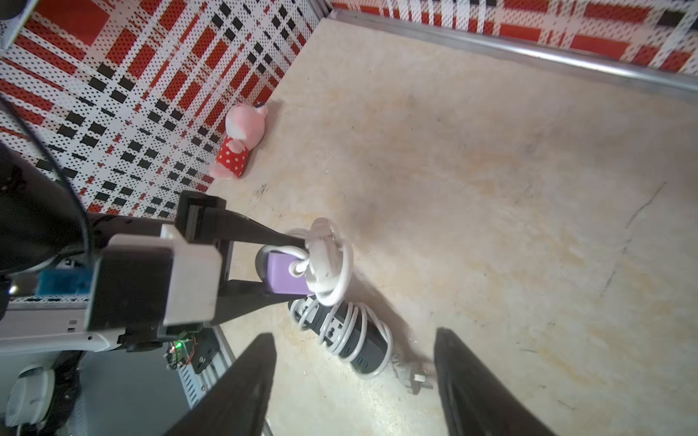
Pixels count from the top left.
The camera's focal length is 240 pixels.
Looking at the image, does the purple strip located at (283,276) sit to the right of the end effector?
No.

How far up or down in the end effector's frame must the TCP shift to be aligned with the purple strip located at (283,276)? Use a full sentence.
The up/down move of the end effector in its own frame that lines it up with the purple strip located at (283,276) is 4.7cm down.

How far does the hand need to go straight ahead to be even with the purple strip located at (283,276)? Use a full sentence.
The approach-axis offset between the TCP and the purple strip located at (283,276) is 9.9cm.

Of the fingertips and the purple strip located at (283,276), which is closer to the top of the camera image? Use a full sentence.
The purple strip located at (283,276) is nearer the top of the camera image than the fingertips.

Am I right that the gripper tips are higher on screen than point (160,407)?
Yes.

